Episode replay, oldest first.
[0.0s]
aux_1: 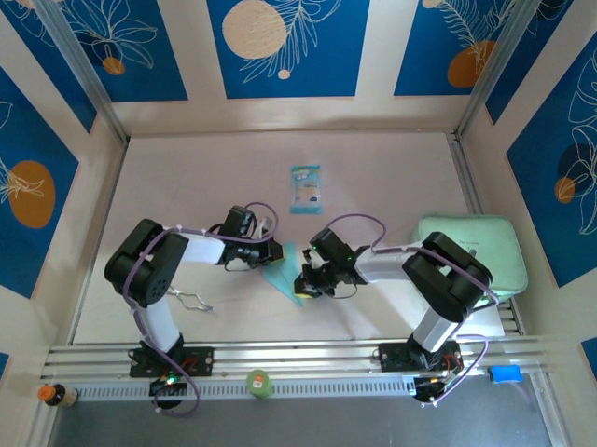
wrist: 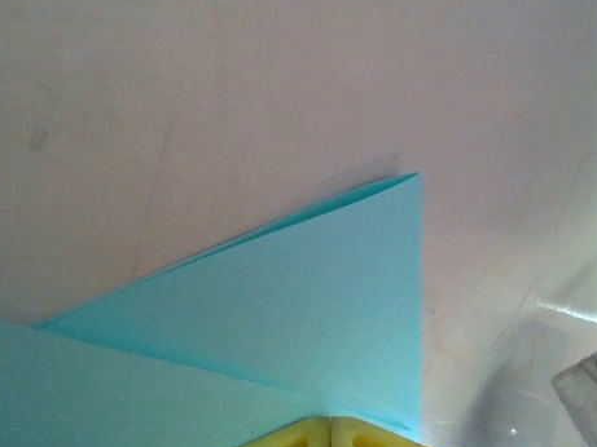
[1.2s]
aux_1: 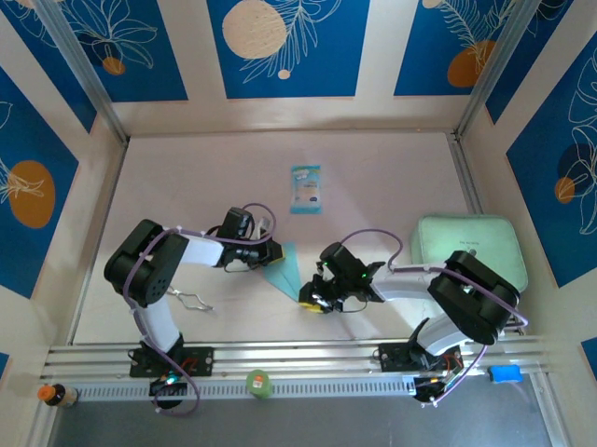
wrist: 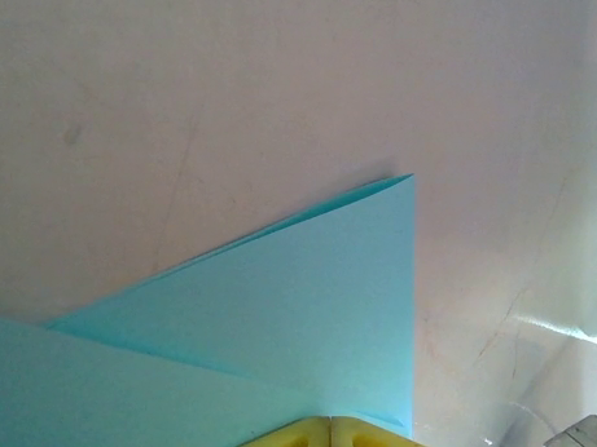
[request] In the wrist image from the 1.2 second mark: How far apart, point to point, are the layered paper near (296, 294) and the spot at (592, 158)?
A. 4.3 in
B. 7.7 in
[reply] B
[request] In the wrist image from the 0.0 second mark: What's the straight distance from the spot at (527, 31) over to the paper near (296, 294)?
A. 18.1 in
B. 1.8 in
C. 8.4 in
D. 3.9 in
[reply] D
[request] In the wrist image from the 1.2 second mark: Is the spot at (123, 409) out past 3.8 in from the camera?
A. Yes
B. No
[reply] B
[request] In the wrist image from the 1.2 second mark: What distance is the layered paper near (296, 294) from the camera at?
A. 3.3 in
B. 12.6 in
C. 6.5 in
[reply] A
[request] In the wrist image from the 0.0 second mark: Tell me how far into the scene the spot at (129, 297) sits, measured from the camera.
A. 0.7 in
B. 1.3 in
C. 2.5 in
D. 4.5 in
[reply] C
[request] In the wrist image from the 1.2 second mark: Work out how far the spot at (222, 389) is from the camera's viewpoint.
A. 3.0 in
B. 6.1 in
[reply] A
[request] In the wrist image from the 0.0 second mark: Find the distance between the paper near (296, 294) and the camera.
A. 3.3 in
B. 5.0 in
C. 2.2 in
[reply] A
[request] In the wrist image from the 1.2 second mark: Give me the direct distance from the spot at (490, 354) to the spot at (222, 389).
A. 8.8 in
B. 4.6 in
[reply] B
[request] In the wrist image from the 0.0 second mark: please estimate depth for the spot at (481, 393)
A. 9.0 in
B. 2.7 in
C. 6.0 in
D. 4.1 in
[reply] C
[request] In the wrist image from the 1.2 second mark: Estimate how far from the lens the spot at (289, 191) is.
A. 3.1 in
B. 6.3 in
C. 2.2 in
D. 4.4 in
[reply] A
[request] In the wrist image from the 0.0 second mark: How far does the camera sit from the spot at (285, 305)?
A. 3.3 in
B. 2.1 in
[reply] A
